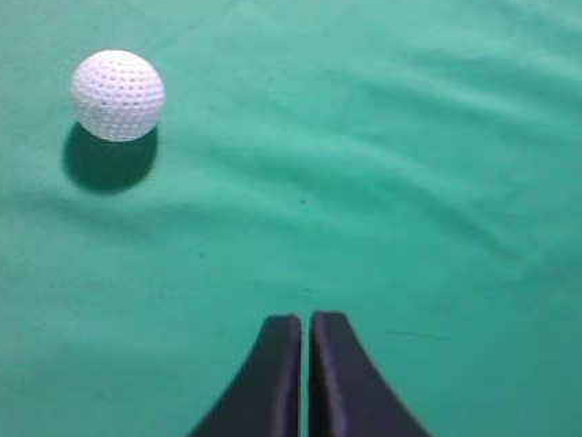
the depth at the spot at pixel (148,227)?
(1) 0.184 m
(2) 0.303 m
2
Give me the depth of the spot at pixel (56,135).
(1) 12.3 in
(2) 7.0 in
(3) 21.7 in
1
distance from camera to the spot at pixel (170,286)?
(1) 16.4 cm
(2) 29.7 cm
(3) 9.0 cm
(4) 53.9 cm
2
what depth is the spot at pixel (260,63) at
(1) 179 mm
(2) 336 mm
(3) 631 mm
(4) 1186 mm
2
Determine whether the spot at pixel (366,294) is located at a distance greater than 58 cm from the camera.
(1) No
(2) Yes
1
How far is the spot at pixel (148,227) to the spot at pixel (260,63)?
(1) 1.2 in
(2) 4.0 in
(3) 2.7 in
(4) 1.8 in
2
